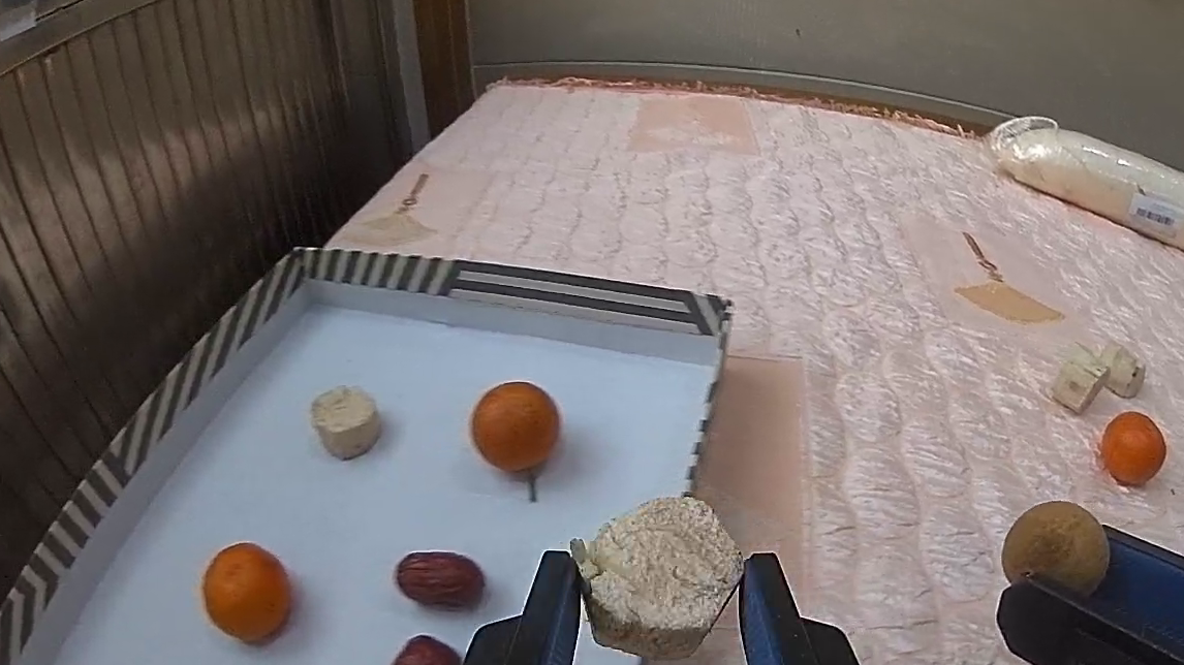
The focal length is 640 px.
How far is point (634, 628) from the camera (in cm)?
11.0
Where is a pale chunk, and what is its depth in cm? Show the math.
Pixel: (658, 591)
Endpoints: (588, 618), (736, 545)
Size in the image = √((736 - 588)² + (618 - 545)²) = 165 px
Actual size ≈ 3.2 cm
Distance = focal length · actual size / size in the image = 640 · 3.2 / 165 = 12.4 cm
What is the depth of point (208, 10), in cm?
31.7
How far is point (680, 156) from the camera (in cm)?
44.9
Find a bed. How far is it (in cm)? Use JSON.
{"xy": [871, 286], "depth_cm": 33.8}
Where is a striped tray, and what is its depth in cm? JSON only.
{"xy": [499, 286], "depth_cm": 27.3}
